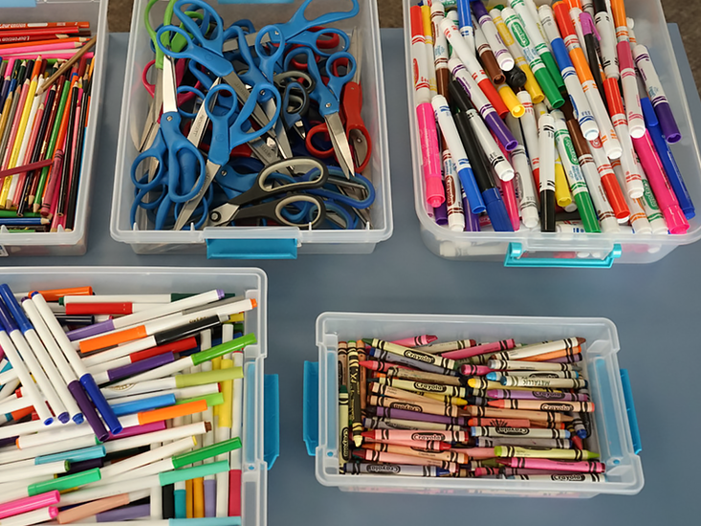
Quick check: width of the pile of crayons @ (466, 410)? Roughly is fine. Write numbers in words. one hundred eleven millimetres
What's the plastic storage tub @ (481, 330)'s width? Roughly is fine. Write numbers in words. one hundred forty-seven millimetres
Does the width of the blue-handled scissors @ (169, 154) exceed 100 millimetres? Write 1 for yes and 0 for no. 0
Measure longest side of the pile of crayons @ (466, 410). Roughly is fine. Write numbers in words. two hundred six millimetres
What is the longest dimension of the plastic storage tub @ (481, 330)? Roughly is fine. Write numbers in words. two hundred seventy-two millimetres
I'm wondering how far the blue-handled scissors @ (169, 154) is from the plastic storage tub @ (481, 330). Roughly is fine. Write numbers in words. three hundred twelve millimetres
